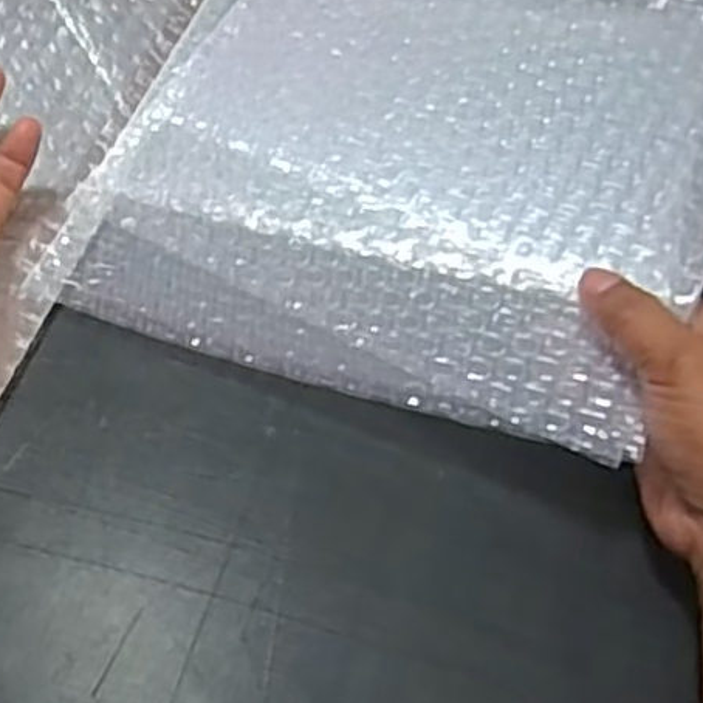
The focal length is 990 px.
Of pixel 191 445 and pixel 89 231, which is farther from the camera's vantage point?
pixel 89 231

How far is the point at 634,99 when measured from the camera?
1.415 ft

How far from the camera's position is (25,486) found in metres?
0.380

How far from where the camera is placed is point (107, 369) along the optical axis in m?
0.409

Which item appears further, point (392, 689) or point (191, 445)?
point (191, 445)

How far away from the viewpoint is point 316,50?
462 mm

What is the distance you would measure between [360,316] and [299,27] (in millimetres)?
163

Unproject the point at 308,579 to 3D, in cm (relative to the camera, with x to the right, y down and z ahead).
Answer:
(-1.6, 8.2, 37.2)

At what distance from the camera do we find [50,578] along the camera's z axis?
0.363 m

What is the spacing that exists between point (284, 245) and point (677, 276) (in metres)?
0.156

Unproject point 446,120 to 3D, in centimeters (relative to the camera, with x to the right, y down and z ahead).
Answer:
(4.2, -10.3, 43.8)

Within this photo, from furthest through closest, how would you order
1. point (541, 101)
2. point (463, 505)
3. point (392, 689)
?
point (541, 101), point (463, 505), point (392, 689)

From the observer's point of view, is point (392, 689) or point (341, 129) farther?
point (341, 129)

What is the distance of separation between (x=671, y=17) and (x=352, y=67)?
0.145m

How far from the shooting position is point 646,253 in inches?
15.67

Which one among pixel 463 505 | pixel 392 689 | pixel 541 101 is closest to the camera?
pixel 392 689

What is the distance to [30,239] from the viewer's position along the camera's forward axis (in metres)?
0.421

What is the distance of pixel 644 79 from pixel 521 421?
17.2 centimetres

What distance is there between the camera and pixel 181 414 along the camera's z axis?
0.402 meters

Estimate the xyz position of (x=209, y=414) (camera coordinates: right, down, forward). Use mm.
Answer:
(-58, 25, 403)

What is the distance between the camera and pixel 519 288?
0.398 metres

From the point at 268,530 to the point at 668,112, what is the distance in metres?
0.241

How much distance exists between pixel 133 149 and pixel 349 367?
0.152 meters
